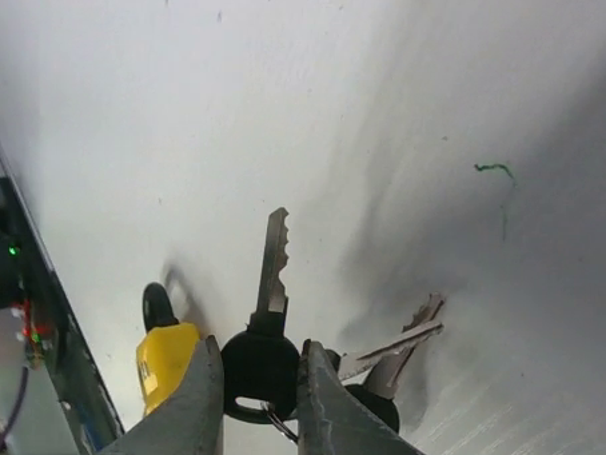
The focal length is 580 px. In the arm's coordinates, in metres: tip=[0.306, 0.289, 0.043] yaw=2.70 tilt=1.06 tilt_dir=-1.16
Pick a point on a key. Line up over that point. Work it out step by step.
Key: pixel (262, 352)
Going straight down, the gripper lands at: (367, 324)
Gap right in the picture ~ 0.005 m (as if seen from straight overhead; perspective puts the point's pixel left of the landing spot)
Gap up in the picture ~ 0.003 m
Picture right, in the arm's axes = (cos(yaw), sin(yaw)) = (cos(2.70), sin(2.70)) = (-0.904, 0.427)
Picture up, in the arm's axes = (-sin(yaw), cos(yaw)) = (-0.427, -0.904)
Move = gap right * picture right + gap up * picture up = 0.005 * (-0.904, 0.427) + 0.003 * (-0.427, -0.904) = (-0.006, -0.001) m
Target = tip + move = (0.306, 0.289) + (-0.006, -0.001) = (0.300, 0.288) m
Length of the move = sqrt((-0.006)**2 + (-0.001)**2) = 0.006 m
Lined up before the move (within 0.02 m)? 0.006 < 0.02, so yes
